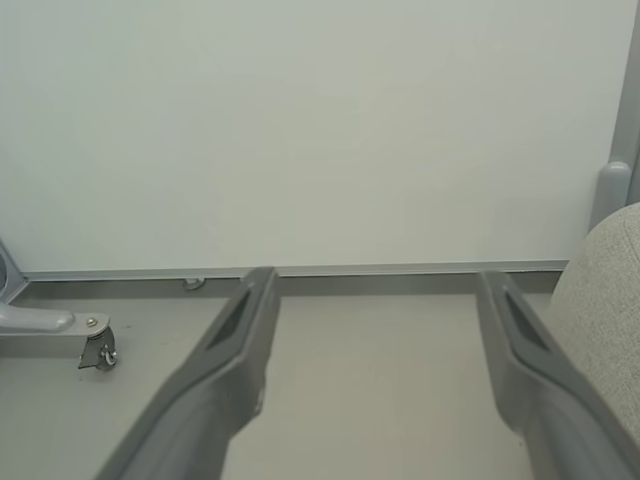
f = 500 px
farther from lens, the spot at pixel (619,341) or the spot at pixel (287,364) - The spot at pixel (287,364).
viewer distance to the spot at pixel (357,124) - 64 cm.
which farther the spot at pixel (579,255) or the spot at pixel (256,444) - The spot at pixel (256,444).
the spot at pixel (236,155) z distance from camera - 69 cm.
